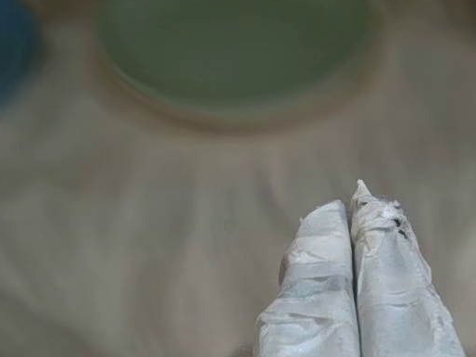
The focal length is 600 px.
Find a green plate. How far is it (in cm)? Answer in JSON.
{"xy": [234, 19], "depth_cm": 45.4}
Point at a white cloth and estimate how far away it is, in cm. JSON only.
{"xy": [61, 244], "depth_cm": 38.8}
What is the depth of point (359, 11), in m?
0.418
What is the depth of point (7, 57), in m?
0.425
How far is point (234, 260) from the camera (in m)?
0.403
